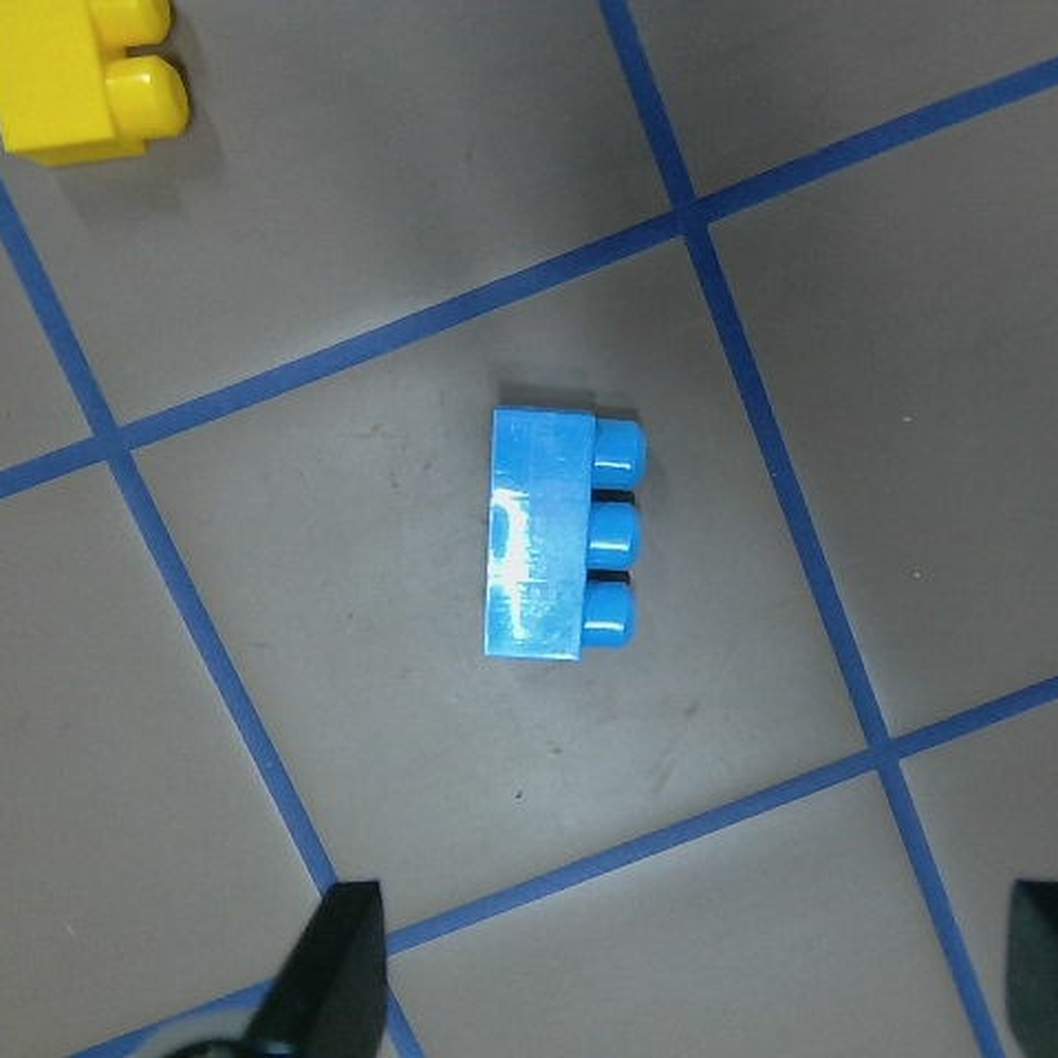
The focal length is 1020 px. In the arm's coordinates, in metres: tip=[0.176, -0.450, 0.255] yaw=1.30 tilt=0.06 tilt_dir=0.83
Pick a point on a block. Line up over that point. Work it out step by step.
Block: at (560, 534)
Where the gripper would land: (624, 596)
Error right in the picture: about -0.024 m
Error up in the picture: about 0.027 m
Picture right, in the arm's axes = (cos(yaw), sin(yaw)) = (cos(1.30), sin(1.30)) = (0.267, 0.964)
Picture up, in the arm's axes = (-sin(yaw), cos(yaw)) = (-0.964, 0.267)
Move = error right * picture right + error up * picture up = -0.024 * (0.267, 0.964) + 0.027 * (-0.964, 0.267) = (-0.032, -0.016) m
New position = tip + move = (0.176, -0.450) + (-0.032, -0.016) = (0.144, -0.466) m
Distance to move = sqrt((-0.032)^2 + (-0.016)^2) = 0.036 m
Lined up already (within 0.02 m)? 0.036 >= 0.02, so no
